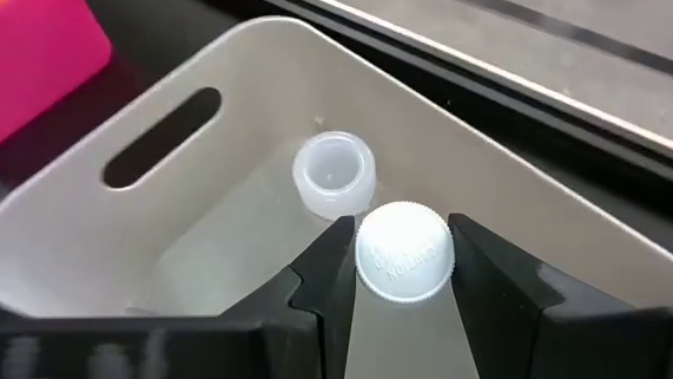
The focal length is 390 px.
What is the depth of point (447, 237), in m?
0.097
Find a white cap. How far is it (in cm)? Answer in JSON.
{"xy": [404, 241], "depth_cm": 9.5}
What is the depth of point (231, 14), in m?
0.283
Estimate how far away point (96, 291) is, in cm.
15.5
